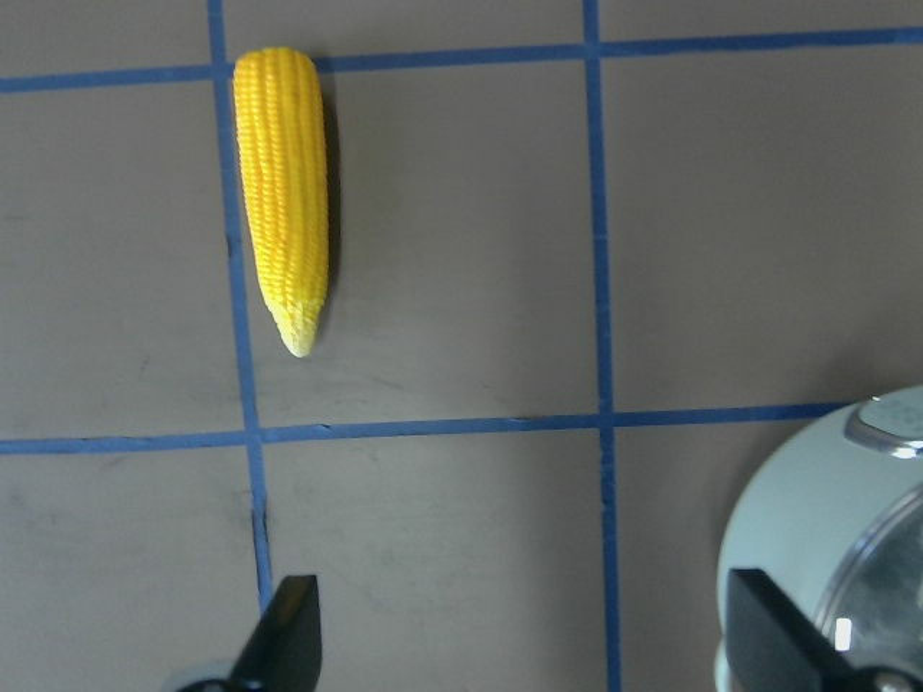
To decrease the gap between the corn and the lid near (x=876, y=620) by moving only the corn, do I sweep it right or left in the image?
Right.
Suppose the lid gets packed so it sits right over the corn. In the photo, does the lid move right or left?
Left.
